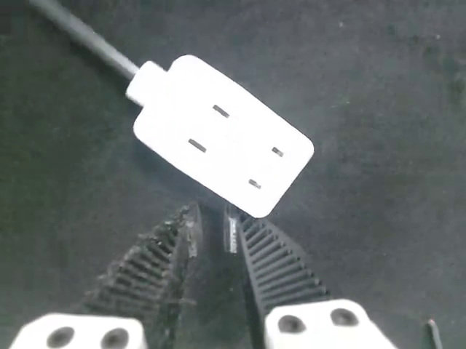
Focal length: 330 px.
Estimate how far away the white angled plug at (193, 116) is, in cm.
10.2
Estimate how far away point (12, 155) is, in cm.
10.9
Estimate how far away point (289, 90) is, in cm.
11.6
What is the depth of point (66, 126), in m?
0.109
